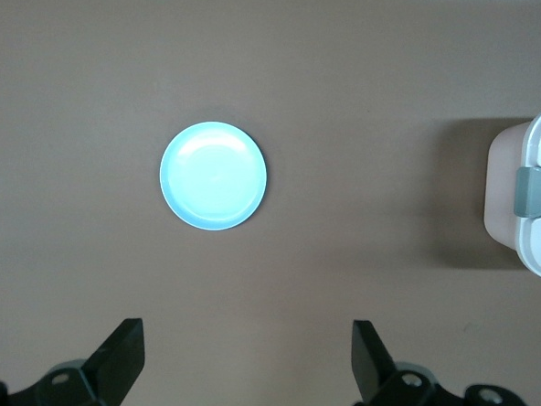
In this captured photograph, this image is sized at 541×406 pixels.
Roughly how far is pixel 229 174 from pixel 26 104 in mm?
387

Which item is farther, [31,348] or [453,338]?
[31,348]

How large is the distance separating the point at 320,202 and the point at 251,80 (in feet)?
0.788

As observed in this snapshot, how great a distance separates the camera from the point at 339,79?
59.4 cm

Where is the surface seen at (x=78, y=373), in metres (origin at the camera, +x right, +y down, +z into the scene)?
(-0.060, 0.053, 0.108)

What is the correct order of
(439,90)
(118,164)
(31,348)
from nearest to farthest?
(439,90)
(118,164)
(31,348)

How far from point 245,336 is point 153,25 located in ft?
1.882

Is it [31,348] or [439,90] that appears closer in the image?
[439,90]

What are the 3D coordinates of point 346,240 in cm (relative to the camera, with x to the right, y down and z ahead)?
(13.4, 6.5, 62.4)

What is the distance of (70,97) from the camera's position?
0.624 meters

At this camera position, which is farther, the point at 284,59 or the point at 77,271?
the point at 77,271

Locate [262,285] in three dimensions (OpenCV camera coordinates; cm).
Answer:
(-1.4, 15.0, 64.2)

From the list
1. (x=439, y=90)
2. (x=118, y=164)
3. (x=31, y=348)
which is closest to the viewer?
(x=439, y=90)

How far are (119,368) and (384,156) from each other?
556 millimetres

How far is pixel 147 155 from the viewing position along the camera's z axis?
0.628 meters

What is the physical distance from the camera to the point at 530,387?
24.98 inches

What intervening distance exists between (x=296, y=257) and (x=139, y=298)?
1.000 feet

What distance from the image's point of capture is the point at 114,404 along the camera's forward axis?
0.124m

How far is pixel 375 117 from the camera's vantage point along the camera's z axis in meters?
0.598

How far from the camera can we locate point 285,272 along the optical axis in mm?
637

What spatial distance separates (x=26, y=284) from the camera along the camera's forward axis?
670 mm

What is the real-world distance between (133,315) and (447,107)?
0.671 m

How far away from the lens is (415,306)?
63.1 centimetres
